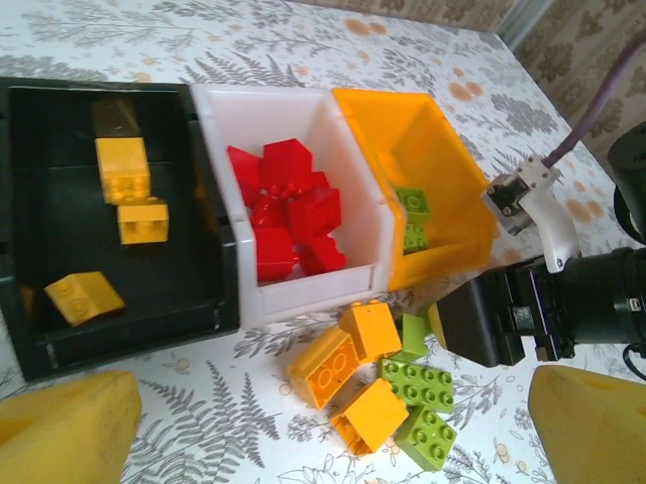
As viewed by the camera, the gripper fingers sit, relative to the white bin near (247, 118), on the right.
If the orange-yellow bin near (411, 146) were picked up and set down at the white bin near (247, 118), it would have traveled across the image to the left.
Given the orange lego near (324, 367) and the red plastic toy brick near (315, 212), the object closer to the gripper's fingertips is the orange lego.
best vertical move in the frame to get closer to the white bin near (247, 118): up
Vertical direction in the photo, the orange-yellow bin near (411, 146) to the orange lego near (324, 367): down.
In distance from the camera, the orange-yellow bin near (411, 146) compared with the orange lego near (324, 367) is farther.
